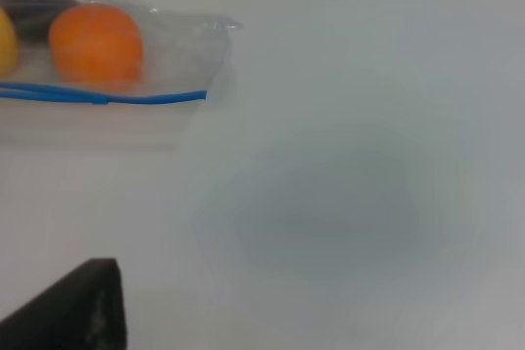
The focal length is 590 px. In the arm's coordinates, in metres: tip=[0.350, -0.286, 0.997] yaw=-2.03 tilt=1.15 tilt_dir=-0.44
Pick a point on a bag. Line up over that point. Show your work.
Bag: at (79, 42)
Going straight down, the gripper lands: below the picture
Offset right in the picture ~ -0.189 m
Offset up in the picture ~ 0.338 m
Picture right, in the arm's axes = (cos(yaw), sin(yaw)) = (cos(-2.03), sin(-2.03)) = (-0.443, -0.896)
Picture up, in the arm's axes = (-sin(yaw), cos(yaw)) = (0.896, -0.443)
Move = offset right * picture right + offset up * picture up = -0.189 * (-0.443, -0.896) + 0.338 * (0.896, -0.443) = (0.387, 0.020) m
New position = tip + move = (0.350, -0.286) + (0.387, 0.020) = (0.737, -0.266) m
Distance to move = sqrt(0.387**2 + 0.020**2) = 0.388 m
Lined up to begin with (within 0.02 m)? 0.388 >= 0.02, so no
